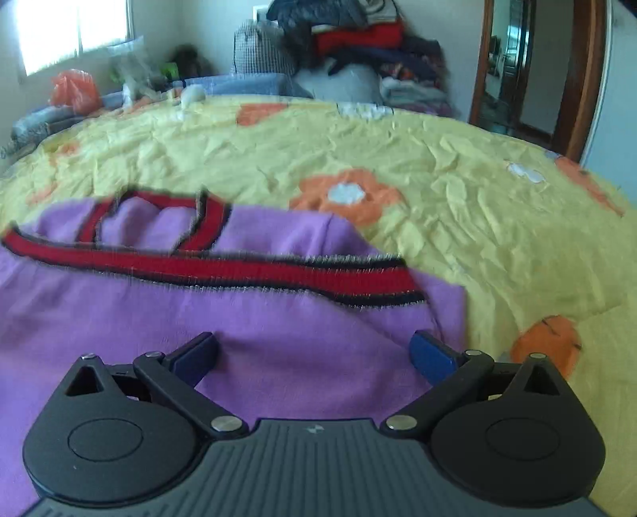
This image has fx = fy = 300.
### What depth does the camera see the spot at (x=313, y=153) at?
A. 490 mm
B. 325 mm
B

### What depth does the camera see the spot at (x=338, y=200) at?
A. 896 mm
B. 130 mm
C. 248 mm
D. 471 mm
C

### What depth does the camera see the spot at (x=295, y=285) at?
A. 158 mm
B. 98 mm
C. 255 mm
A

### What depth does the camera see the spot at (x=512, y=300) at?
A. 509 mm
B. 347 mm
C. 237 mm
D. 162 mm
D

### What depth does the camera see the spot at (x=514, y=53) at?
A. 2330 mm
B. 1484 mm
A

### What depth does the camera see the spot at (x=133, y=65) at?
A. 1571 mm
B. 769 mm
A

